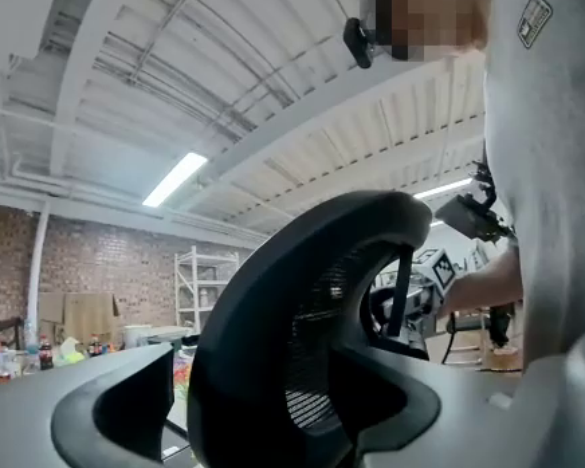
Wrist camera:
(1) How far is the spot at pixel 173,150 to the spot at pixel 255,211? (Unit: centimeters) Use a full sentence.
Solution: Measured point to point, the spot at pixel 173,150 and the spot at pixel 255,211 are 225cm apart.
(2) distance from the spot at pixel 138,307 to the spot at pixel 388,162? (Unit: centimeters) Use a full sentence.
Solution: The straight-line distance between the spot at pixel 138,307 and the spot at pixel 388,162 is 440cm.
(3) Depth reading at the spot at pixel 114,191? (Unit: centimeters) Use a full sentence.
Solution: In this image, the depth of the spot at pixel 114,191 is roughly 246cm.
